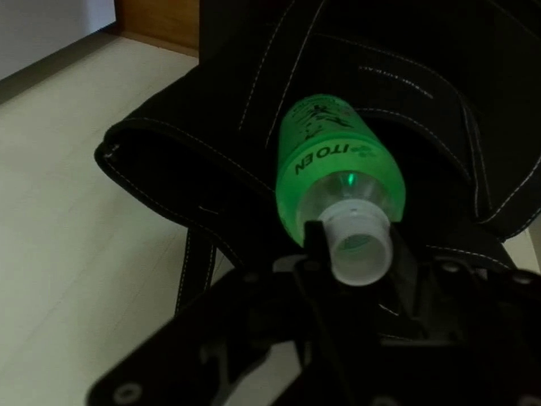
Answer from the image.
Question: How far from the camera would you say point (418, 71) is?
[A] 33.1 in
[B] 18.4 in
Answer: B

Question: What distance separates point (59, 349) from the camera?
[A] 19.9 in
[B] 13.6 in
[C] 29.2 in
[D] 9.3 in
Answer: A

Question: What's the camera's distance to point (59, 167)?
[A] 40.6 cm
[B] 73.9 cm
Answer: B

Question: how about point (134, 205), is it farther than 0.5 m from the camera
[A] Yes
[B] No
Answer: A

